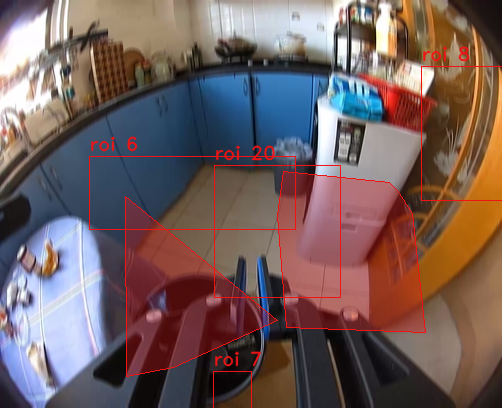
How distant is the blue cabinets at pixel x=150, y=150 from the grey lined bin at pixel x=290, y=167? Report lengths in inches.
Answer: 31.3 inches
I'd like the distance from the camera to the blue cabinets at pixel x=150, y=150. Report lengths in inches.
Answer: 36.6 inches
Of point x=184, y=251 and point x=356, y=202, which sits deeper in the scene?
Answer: Point x=184, y=251
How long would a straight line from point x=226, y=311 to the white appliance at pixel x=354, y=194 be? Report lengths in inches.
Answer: 24.6 inches
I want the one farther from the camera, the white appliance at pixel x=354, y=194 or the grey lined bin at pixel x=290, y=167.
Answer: The grey lined bin
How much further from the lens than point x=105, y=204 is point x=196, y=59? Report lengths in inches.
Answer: 21.0 inches
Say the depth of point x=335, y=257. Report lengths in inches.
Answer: 32.2 inches
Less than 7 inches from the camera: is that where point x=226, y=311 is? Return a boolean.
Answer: True
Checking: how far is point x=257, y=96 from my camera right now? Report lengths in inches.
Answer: 41.0 inches
